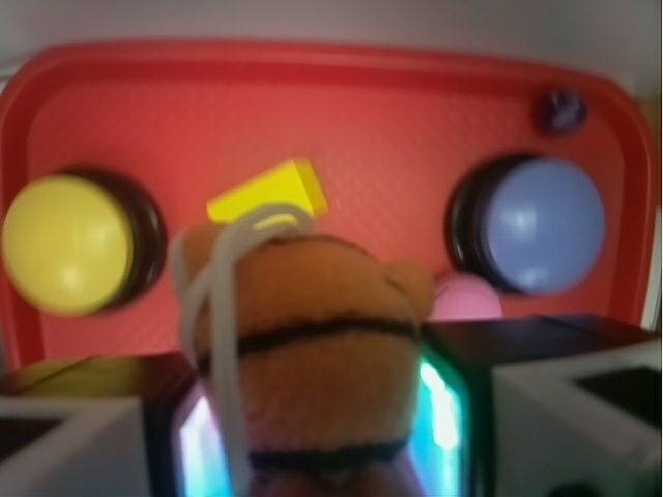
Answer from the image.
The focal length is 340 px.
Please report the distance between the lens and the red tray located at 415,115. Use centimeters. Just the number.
19.2
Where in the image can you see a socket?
Can't see any socket.
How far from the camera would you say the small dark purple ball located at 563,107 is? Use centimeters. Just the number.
17.3
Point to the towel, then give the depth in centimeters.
Towel not visible.
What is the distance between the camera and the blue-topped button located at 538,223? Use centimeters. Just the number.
16.7
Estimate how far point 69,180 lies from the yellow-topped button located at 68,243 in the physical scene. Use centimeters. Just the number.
3.2
